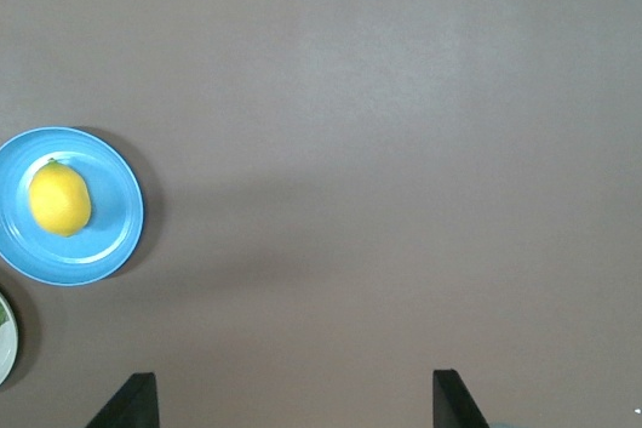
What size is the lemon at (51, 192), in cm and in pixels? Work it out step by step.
Physical size ≈ 7.9 cm
Edges: (33, 174), (84, 225)
Size in pixels = √((84 - 33)² + (225 - 174)²) = 72 px
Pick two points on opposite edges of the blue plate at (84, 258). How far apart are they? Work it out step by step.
Physical size ≈ 19.7 cm
Edges: (61, 127), (61, 285)
Size in pixels = 285 - 127 = 158 px
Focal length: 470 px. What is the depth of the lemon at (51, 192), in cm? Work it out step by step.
Distance = focal length × physical size / size in pixels = 470 × 7.9 / 72 = 51.6 cm
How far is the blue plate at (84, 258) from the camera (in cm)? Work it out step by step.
Distance = focal length × physical size / size in pixels = 470 × 19.7 / 158 = 58.6 cm
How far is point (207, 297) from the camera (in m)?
0.620
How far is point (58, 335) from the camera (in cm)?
62.4
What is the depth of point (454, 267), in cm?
62.2
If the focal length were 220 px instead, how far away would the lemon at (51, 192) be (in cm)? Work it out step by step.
Distance = focal length × physical size / size in pixels = 220 × 7.9 / 72 = 24.1 cm
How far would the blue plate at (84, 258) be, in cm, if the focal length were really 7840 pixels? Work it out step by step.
Distance = focal length × physical size / size in pixels = 7840 × 19.7 / 158 = 977.5 cm
